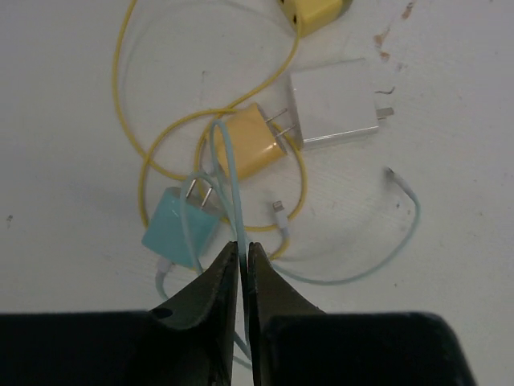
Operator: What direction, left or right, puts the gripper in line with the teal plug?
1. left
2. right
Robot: 1
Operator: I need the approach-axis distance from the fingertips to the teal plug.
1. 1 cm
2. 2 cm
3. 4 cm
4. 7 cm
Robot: 3
